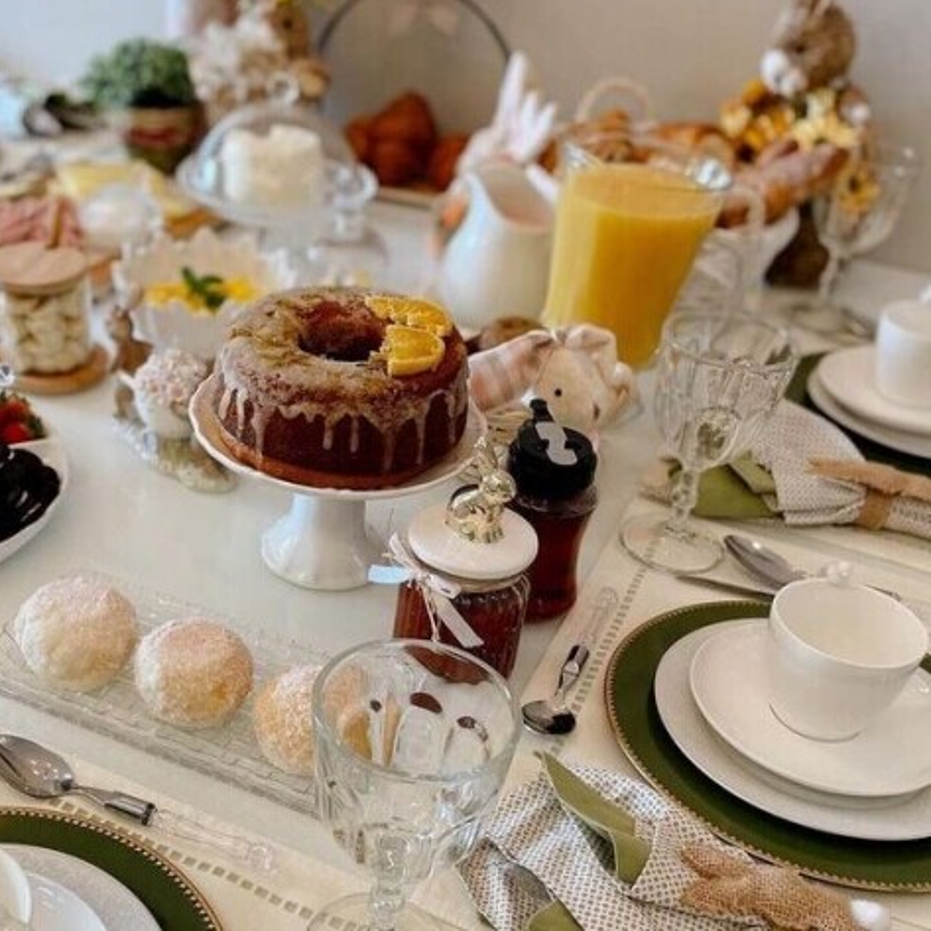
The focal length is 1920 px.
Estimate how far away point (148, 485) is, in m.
1.407
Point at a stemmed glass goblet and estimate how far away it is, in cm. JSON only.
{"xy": [707, 420], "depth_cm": 132.0}
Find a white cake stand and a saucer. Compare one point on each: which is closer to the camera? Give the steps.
White cake stand: at (325, 512), depth ≈ 128.8 cm
Saucer: at (796, 752), depth ≈ 112.6 cm
Comparison: 112.6 < 128.8
Closer: saucer
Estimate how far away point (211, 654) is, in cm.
114.9
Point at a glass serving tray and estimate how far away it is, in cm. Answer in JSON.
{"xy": [130, 711], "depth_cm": 116.8}
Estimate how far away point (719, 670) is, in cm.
118.8
